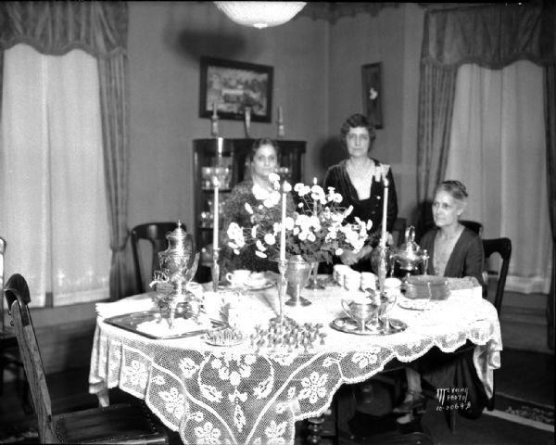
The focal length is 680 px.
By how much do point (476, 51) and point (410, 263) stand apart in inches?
119

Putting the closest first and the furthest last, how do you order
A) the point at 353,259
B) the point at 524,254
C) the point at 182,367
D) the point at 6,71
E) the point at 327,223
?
the point at 182,367
the point at 327,223
the point at 353,259
the point at 6,71
the point at 524,254

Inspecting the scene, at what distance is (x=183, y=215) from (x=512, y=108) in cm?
304

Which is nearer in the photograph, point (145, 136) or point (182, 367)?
point (182, 367)

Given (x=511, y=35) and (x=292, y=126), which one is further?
(x=292, y=126)

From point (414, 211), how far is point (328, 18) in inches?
88.0

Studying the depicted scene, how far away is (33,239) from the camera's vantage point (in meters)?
5.21

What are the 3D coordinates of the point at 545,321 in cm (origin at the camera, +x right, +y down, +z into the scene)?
(228, 84, 579)

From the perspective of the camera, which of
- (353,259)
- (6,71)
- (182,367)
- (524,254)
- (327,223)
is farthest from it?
(524,254)

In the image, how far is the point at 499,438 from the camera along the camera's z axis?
13.3 ft

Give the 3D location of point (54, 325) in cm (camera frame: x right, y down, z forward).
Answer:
(-174, 80, 528)

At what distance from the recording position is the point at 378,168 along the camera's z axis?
4.78 meters

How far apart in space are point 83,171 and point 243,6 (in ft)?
8.30

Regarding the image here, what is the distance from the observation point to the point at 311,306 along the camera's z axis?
132 inches

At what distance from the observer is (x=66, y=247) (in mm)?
5383

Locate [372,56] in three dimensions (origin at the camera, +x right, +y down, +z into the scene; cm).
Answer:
(90, -158, 645)

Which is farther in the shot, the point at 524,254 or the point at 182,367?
the point at 524,254

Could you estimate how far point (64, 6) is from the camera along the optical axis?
201 inches

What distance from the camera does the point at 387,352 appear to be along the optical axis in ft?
9.06

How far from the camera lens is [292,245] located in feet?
10.6

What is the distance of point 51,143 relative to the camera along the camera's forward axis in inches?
206

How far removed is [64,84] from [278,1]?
8.24 ft

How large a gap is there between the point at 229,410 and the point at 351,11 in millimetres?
4965
